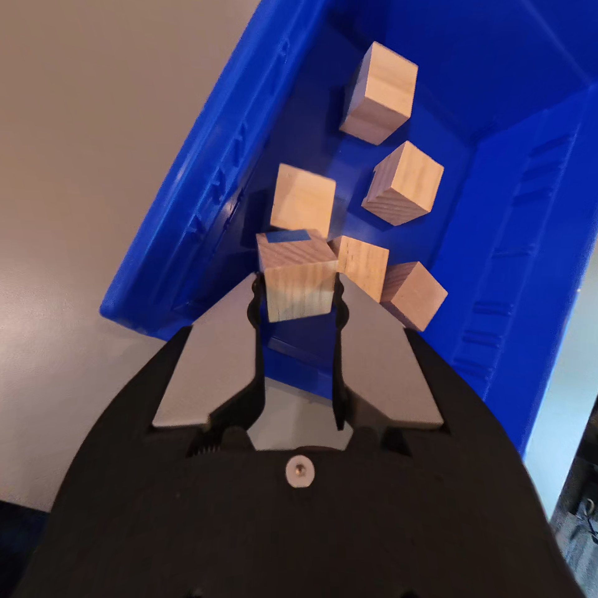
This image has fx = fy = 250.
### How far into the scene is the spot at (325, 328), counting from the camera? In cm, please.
21.0 cm or so.

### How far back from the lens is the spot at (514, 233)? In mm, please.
Around 191 mm.

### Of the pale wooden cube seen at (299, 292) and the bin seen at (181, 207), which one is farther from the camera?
The pale wooden cube is deeper.

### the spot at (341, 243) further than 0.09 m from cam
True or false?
true

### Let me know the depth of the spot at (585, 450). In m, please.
1.018 m from the camera.

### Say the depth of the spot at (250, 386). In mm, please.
It's roughly 71 mm from the lens.

